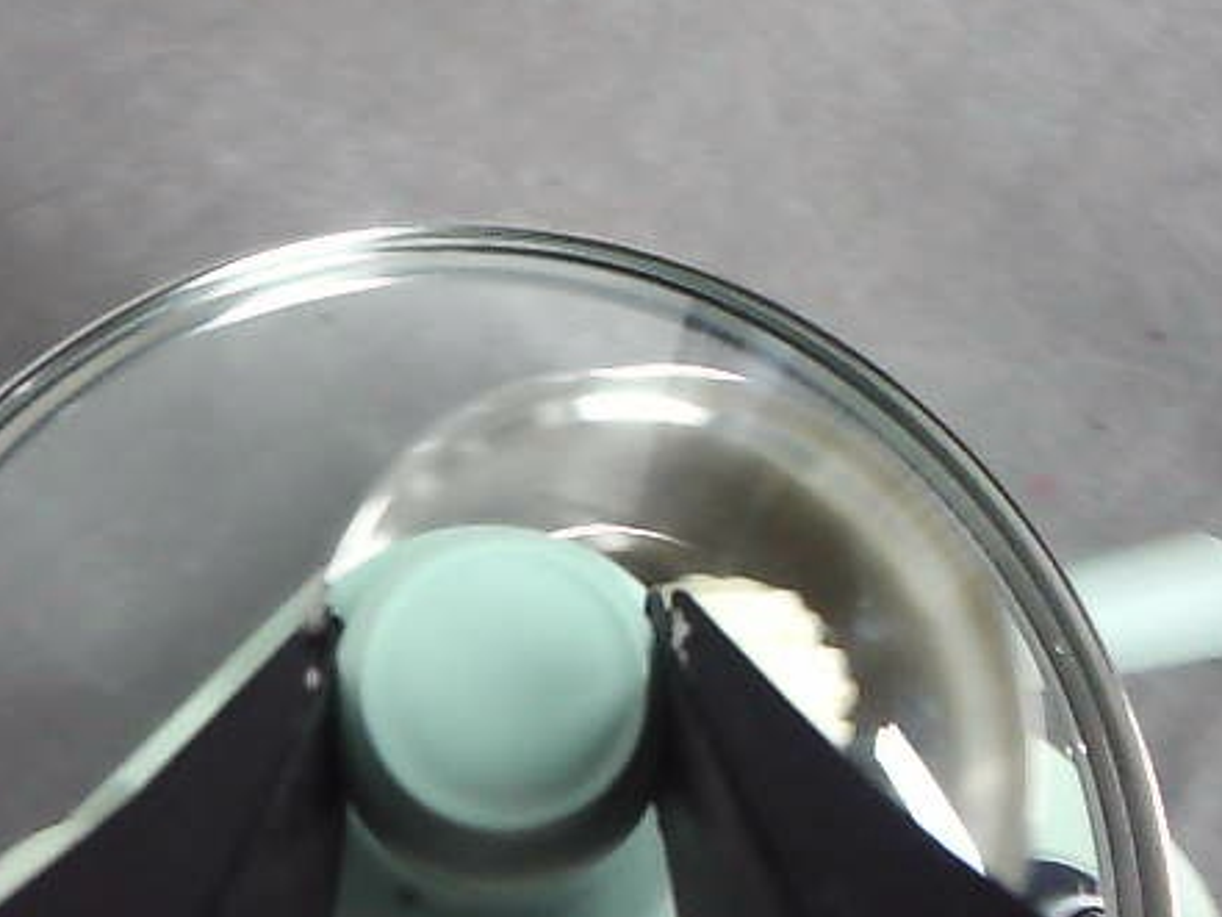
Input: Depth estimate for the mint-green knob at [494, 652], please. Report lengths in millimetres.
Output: ~108 millimetres.
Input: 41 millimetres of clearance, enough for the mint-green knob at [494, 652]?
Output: Yes.
